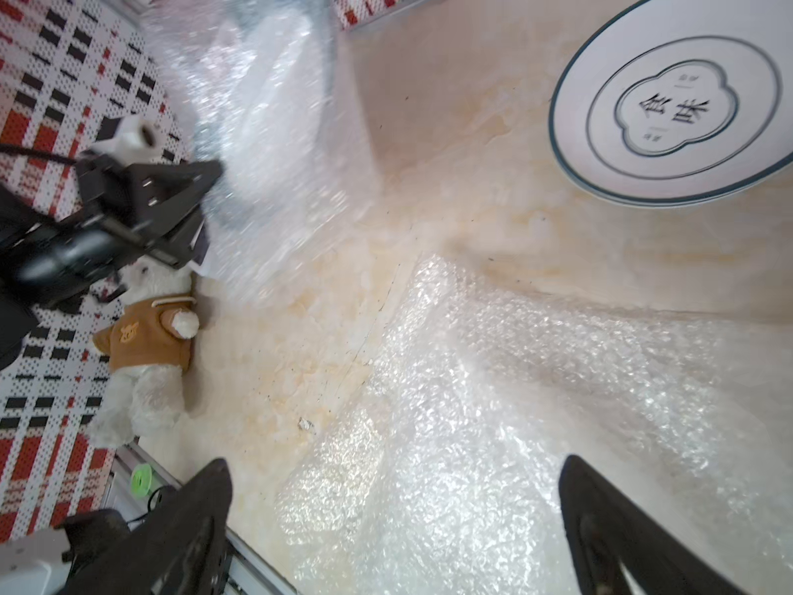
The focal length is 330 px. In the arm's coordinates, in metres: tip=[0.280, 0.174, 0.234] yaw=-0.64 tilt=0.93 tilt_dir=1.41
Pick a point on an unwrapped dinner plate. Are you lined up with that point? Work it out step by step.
Unwrapped dinner plate: pixel (703, 103)
Where the gripper would land if lowered straight down: (530, 441)
Gap right in the picture ≈ 0.158 m
Gap up in the picture ≈ 0.236 m
Picture right, in the arm's axes = (cos(yaw), sin(yaw)) = (cos(-0.64), sin(-0.64)) = (0.802, -0.597)
Picture up, in the arm's axes = (-sin(yaw), cos(yaw)) = (0.597, 0.802)
Move = gap right * picture right + gap up * picture up = 0.158 * (0.802, -0.597) + 0.236 * (0.597, 0.802) = (0.268, 0.095) m
Target = tip + move = (0.280, 0.174) + (0.268, 0.095) = (0.548, 0.269) m
Distance to move = sqrt(0.268^2 + 0.095^2) = 0.284 m
Lined up (within 0.02 m)? 0.284 >= 0.02, so no
